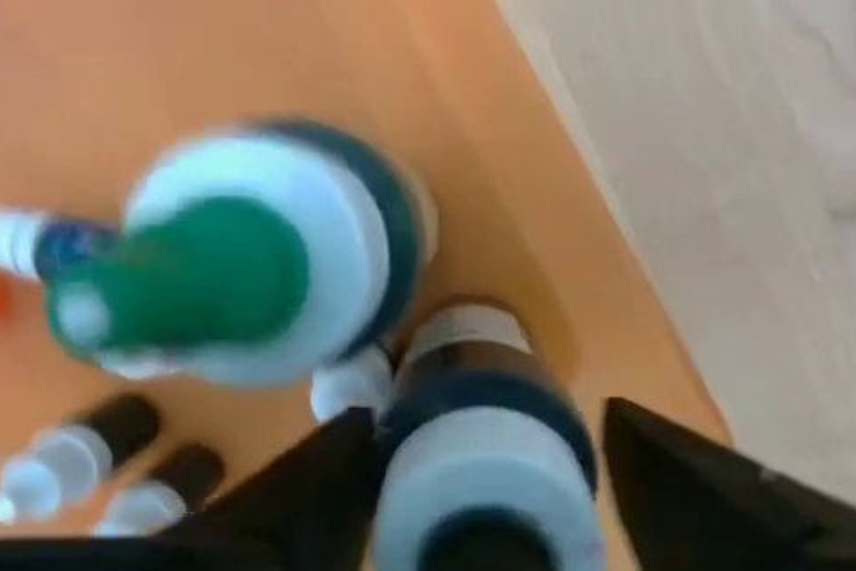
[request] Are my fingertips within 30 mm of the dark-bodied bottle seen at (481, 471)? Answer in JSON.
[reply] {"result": false}
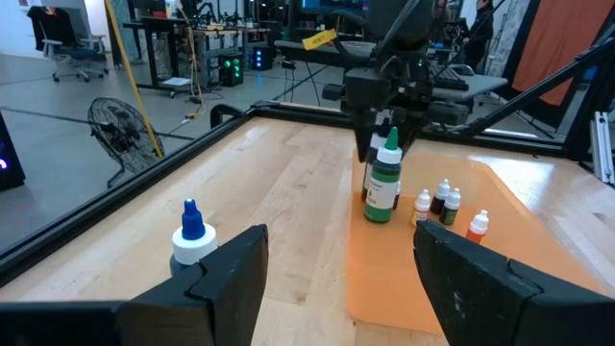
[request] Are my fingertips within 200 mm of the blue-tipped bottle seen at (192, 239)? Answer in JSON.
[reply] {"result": true}
